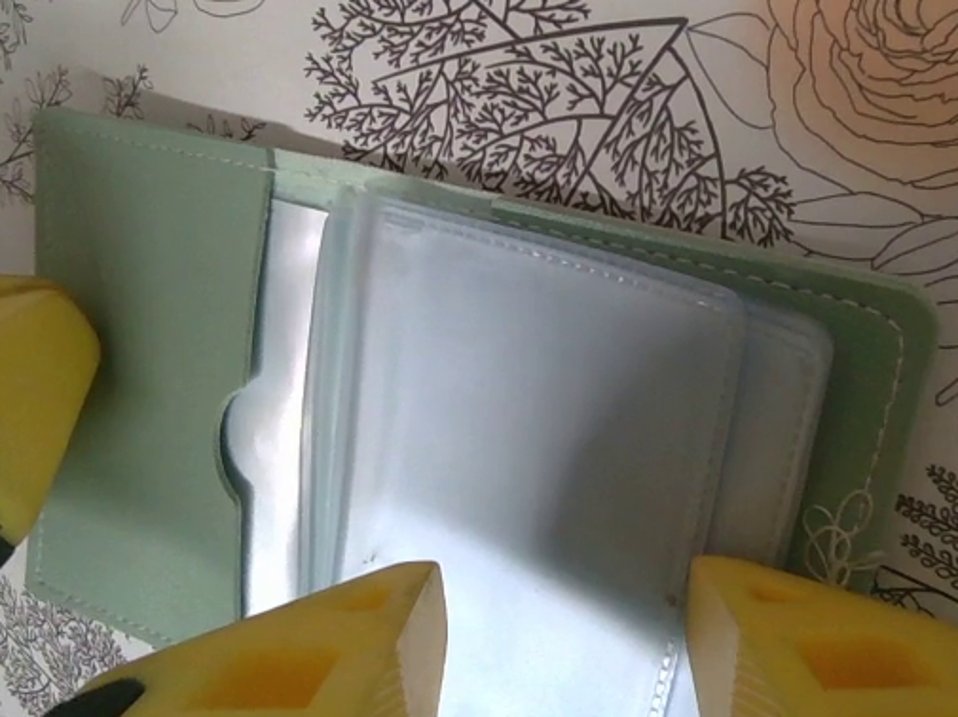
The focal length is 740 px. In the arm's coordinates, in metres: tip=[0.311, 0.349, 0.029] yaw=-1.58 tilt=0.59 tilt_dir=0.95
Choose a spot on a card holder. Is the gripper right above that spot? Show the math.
Card holder: pixel (137, 425)
Going straight down, the gripper lands at: (601, 562)
Error right in the image ≈ -0.097 m
Error up in the image ≈ 0.009 m
Image right, in the arm's axes = (cos(yaw), sin(yaw)) = (cos(-1.58), sin(-1.58)) = (-0.009, -1.000)
Image up, in the arm's axes = (-sin(yaw), cos(yaw)) = (1.000, -0.009)
Move = error right × image right + error up × image up = -0.097 × (-0.009, -1.000) + 0.009 × (1.000, -0.009) = (0.010, 0.097) m
Target = tip + move = (0.311, 0.349) + (0.010, 0.097) = (0.321, 0.446) m
Distance to move = √(0.010² + 0.097²) = 0.098 m
Lined up (within 0.02 m)? 0.098 ≥ 0.02, so no
